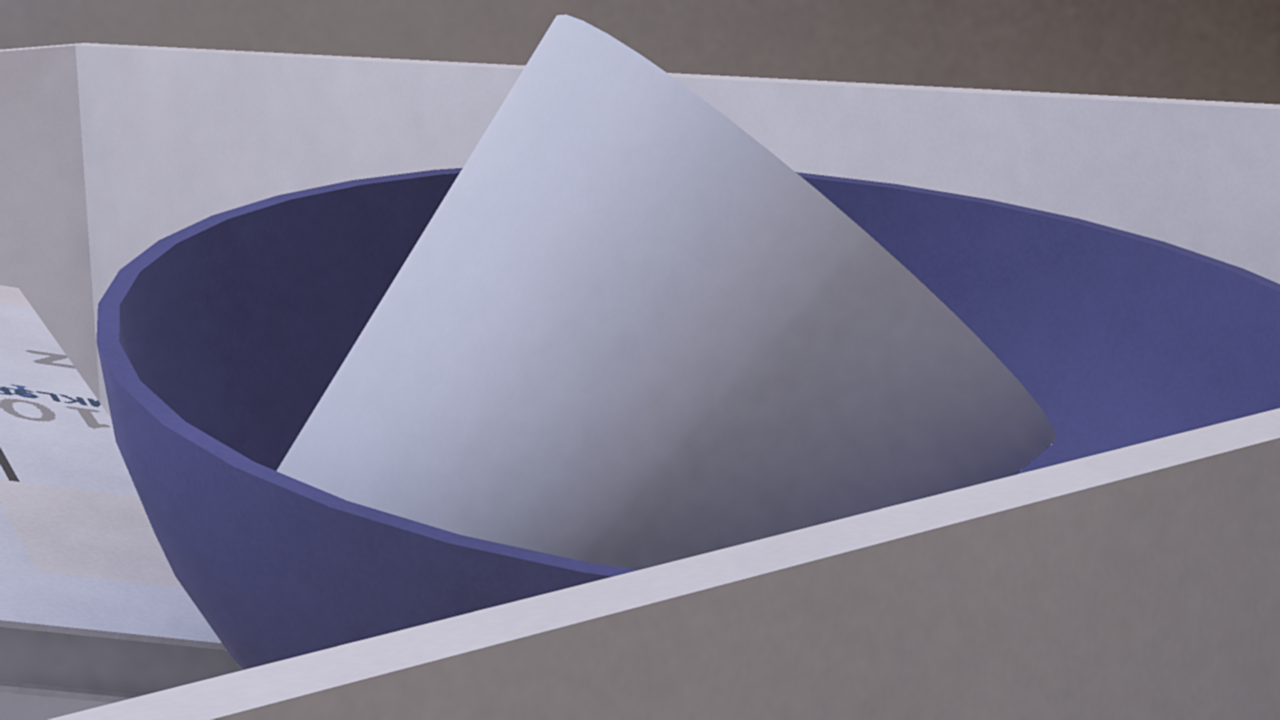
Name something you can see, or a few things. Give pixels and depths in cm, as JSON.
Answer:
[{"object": "cup", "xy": [651, 341], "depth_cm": 34.7}]

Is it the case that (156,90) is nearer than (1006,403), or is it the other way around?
(1006,403)

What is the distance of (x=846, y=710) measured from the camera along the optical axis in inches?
8.08

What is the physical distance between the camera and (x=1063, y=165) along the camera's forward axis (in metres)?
0.553

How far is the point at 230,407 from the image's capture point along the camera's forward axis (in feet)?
1.433

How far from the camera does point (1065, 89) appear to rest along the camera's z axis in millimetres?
4143

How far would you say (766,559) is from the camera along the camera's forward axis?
202 millimetres

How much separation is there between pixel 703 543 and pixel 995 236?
150mm

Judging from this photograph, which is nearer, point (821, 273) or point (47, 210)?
point (821, 273)

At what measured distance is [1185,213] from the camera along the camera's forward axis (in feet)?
1.747

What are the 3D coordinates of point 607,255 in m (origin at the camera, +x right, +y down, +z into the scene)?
(-0.004, -0.013, 0.350)

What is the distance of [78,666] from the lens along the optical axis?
406 mm

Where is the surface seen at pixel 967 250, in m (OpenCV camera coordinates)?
(0.056, -0.019, 0.487)

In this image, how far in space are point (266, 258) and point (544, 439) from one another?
114mm

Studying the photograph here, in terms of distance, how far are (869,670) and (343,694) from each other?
4.7cm

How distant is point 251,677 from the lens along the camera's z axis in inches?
6.98

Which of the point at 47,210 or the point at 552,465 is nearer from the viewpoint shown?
the point at 552,465

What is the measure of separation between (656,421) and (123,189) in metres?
0.497
